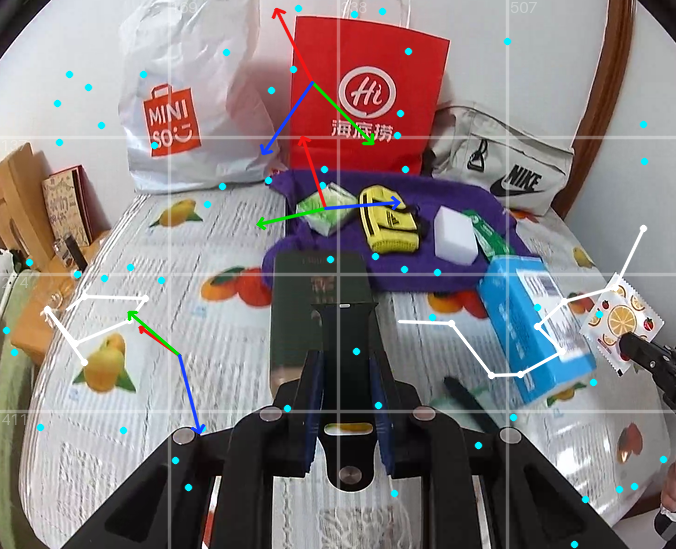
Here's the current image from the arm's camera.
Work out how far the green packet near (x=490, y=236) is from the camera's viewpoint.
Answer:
About 37.2 cm.
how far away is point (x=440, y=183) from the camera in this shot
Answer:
Point (x=440, y=183) sits about 44.0 cm away.
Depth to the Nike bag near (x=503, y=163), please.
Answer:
Depth: 42.7 cm.
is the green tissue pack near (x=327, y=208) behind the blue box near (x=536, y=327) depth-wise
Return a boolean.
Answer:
True
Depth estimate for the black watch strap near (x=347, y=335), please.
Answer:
That's 12.8 cm.
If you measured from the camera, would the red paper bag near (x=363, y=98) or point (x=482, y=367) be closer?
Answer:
Point (x=482, y=367), by the look of it.
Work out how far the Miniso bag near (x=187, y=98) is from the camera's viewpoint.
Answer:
Estimated at 27.4 cm.
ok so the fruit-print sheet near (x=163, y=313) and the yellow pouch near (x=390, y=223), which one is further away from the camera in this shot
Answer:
The yellow pouch, it's more distant.
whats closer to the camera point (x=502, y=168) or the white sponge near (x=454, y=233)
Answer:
The white sponge near (x=454, y=233) is the nearer one.
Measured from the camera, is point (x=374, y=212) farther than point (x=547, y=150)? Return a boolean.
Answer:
False
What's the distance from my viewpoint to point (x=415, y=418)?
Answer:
Maybe 7.2 cm.
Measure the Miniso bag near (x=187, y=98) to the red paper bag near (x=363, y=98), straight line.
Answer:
Straight line: 25.1 cm.
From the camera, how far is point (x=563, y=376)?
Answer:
18.6 cm, roughly.
